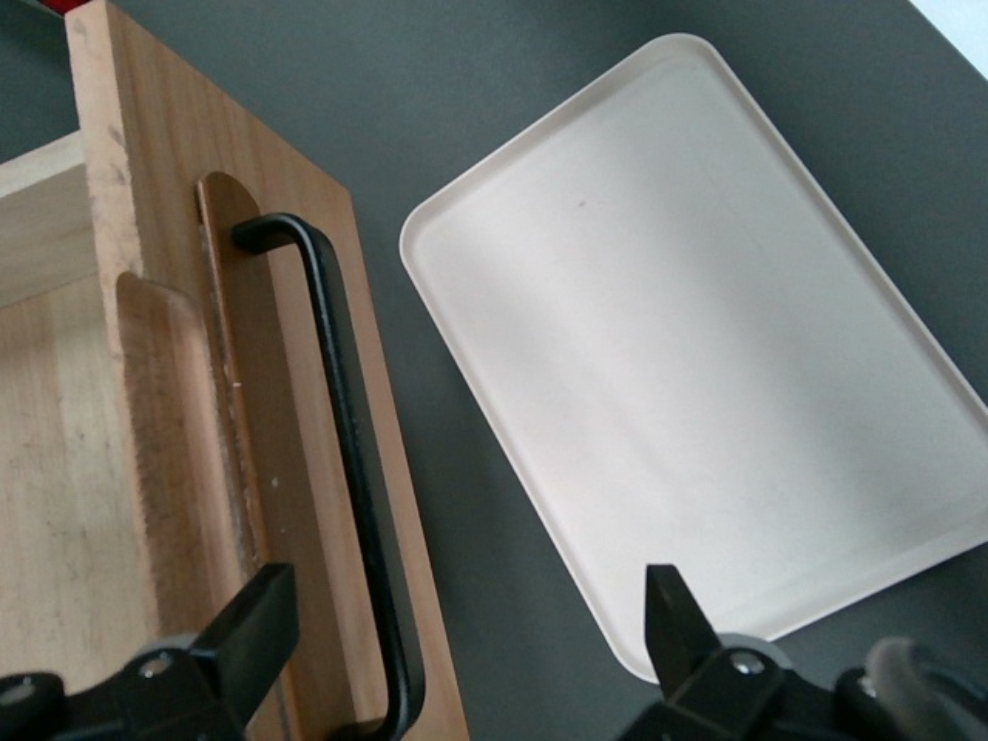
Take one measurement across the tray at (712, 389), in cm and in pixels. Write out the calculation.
Real size ≈ 38.5 cm
Edge pixels: (565, 101), (841, 607)
Size in the image = √((841 - 565)² + (607 - 101)²) = 576 px
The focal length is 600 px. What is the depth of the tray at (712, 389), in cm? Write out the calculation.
Distance from the camera = focal length · real size / size in the image = 600 · 38.5 / 576 = 40.1 cm
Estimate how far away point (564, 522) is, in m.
0.41
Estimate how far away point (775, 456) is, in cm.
37.8
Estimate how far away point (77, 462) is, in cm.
29.5
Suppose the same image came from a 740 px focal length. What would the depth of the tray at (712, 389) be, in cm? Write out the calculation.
Distance from the camera = focal length · real size / size in the image = 740 · 38.5 / 576 = 49.5 cm
